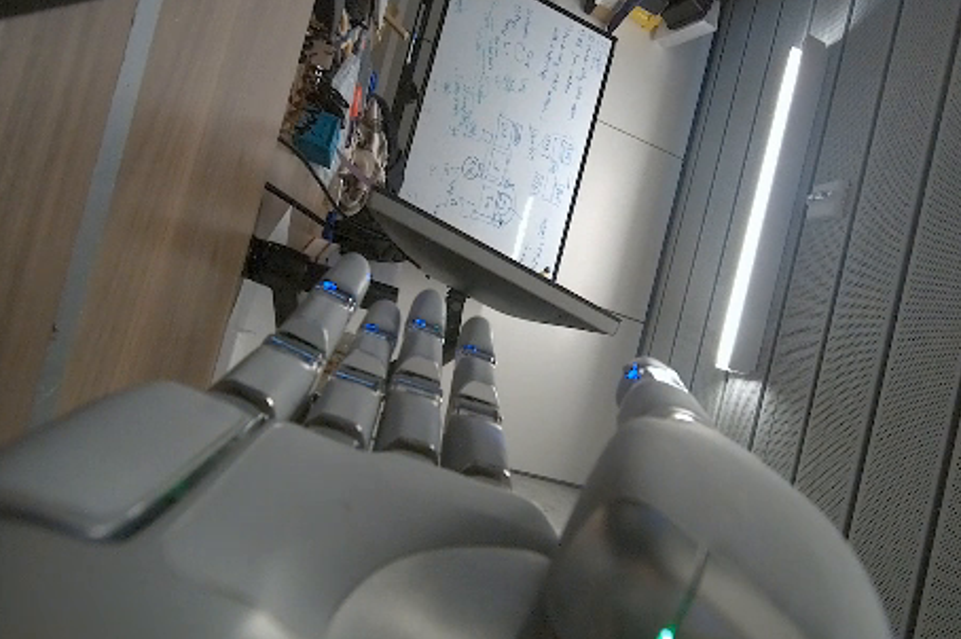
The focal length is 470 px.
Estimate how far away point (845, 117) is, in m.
1.710
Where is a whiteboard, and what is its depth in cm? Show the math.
Pixel: (521, 60)
Opposite edges: (425, 97), (587, 139)
Span in pixels = sqrt((587 - 425)**2 + (139 - 97)**2) = 167 px
Physical span ~ 75.2 cm
Distance = focal length * physical span / span in pixels = 470 * 75.2 / 167 = 211.6 cm
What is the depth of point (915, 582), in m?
1.177
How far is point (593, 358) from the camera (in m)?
2.525
